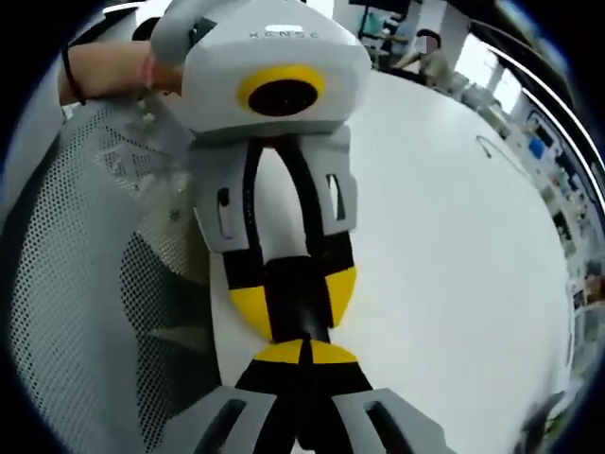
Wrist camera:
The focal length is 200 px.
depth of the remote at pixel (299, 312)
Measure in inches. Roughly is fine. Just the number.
5

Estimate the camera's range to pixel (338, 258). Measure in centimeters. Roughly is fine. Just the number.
11

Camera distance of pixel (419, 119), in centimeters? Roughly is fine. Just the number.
32

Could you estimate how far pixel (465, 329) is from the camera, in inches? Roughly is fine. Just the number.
6

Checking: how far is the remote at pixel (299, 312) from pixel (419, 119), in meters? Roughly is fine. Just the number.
0.46

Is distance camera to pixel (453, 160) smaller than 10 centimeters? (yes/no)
No.

